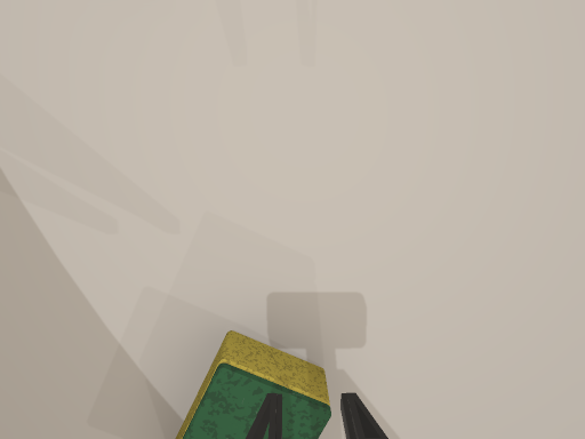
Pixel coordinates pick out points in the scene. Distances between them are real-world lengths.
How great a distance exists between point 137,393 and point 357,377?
126 mm

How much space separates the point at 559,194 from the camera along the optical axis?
0.21m

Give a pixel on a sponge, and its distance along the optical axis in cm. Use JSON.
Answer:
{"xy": [248, 388], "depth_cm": 19.1}

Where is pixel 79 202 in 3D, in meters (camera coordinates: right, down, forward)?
(-0.108, -0.008, 0.206)

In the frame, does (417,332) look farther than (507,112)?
Yes

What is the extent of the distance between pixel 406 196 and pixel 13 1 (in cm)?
20.4

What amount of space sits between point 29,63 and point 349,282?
189mm

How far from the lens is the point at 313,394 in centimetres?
20.2

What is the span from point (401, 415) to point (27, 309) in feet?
0.72

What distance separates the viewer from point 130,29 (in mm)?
187

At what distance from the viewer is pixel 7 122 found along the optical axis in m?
0.20

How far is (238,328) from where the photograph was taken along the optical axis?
0.22m

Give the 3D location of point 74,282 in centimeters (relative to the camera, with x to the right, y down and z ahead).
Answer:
(-11.5, 3.4, 21.6)

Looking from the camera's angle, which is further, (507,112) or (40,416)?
(40,416)

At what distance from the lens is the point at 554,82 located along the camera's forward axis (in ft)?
0.64

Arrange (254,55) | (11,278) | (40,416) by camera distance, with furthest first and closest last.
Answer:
(40,416) → (11,278) → (254,55)

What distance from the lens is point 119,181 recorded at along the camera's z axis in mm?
204

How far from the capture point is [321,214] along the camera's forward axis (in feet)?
0.69
